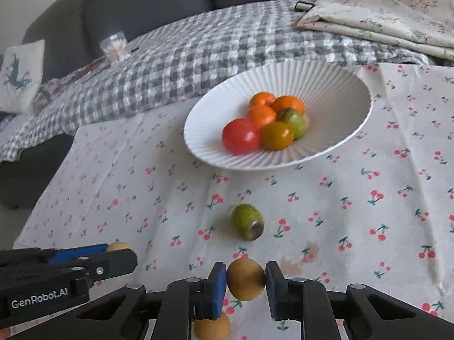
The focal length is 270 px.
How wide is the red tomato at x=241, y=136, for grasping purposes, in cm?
3.7 cm

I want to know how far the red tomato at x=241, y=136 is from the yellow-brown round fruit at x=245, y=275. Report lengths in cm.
15.9 cm

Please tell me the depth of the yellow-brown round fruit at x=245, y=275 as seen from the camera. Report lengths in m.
0.124 m

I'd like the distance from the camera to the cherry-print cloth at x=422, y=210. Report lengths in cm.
19.5 cm

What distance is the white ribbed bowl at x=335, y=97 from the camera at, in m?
0.286 m

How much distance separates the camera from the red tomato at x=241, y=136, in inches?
9.9 in

